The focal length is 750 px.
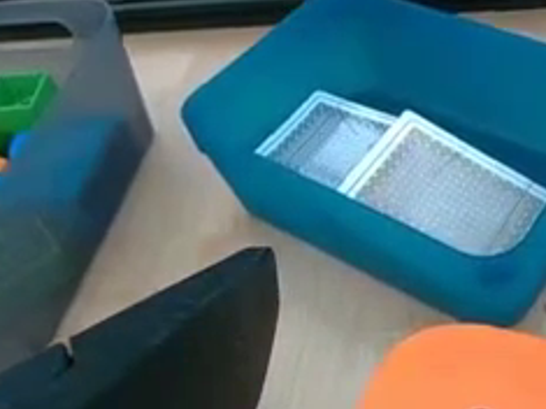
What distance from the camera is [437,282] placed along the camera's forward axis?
0.310 meters

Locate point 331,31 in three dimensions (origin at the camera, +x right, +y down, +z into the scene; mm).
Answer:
(32, -97, 420)

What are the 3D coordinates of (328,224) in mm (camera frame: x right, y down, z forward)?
(26, 9, 342)

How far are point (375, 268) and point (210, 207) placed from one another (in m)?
0.111

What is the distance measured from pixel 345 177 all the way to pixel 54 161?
13.4 centimetres

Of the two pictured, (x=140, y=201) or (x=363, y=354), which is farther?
(x=140, y=201)

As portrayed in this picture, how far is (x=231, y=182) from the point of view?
39.2 cm

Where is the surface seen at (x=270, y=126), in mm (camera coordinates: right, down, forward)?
(0, -42, 416)

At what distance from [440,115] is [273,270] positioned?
1.049ft

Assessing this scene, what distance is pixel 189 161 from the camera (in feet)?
1.488

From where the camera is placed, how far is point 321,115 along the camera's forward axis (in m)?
0.417

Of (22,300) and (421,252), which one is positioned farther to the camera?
(22,300)

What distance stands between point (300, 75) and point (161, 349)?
351mm

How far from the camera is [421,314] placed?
0.340m

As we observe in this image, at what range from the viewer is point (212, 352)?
9.1 cm

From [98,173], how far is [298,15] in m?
0.132

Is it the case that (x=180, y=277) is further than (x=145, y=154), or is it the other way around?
(x=145, y=154)

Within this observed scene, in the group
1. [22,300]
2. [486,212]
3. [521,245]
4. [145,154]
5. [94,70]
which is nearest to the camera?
[521,245]

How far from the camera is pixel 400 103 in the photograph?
42.8 cm

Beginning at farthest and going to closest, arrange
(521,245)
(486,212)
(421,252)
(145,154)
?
(145,154), (486,212), (421,252), (521,245)

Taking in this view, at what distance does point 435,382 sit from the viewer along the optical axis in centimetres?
23.1

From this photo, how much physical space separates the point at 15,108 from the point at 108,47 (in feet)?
0.236

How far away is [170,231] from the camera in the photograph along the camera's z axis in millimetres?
421
